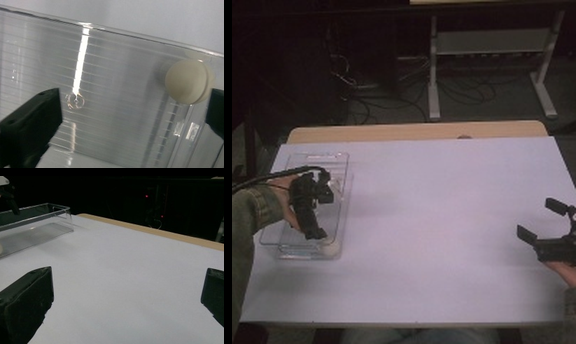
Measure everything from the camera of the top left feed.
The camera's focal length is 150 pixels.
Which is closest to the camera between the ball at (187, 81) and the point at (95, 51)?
The ball at (187, 81)
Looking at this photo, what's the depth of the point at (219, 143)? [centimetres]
Around 17.0 cm
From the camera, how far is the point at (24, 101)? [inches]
Around 8.0 in
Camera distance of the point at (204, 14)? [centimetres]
Around 14.2 cm
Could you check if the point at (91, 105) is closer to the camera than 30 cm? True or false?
True
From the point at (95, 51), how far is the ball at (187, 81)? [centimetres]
Around 10.0 cm
